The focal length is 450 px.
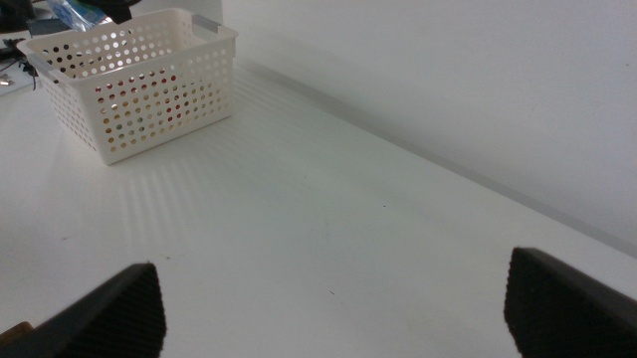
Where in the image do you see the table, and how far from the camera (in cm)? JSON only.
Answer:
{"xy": [328, 229], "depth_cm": 57.5}

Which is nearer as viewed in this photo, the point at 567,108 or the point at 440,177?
the point at 567,108

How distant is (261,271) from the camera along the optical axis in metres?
0.51

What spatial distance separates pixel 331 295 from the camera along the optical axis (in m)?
0.49

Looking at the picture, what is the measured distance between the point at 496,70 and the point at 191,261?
0.48 meters

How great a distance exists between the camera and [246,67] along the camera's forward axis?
0.97m

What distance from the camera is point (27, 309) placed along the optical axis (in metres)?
0.46

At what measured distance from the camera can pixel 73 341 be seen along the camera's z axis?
0.279 feet

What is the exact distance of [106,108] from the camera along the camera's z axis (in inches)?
24.15

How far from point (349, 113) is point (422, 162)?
0.20 meters

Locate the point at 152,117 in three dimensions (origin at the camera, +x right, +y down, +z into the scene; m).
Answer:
(-0.239, -0.095, 0.681)

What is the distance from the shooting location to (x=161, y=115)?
0.69 metres

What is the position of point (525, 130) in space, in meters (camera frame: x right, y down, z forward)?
(0.300, -0.071, 0.635)

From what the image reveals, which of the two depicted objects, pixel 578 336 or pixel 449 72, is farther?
pixel 449 72

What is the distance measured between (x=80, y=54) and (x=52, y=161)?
19.7 centimetres

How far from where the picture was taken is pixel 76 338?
0.281ft

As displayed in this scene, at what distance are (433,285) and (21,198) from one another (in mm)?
532

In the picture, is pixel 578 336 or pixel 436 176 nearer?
pixel 578 336
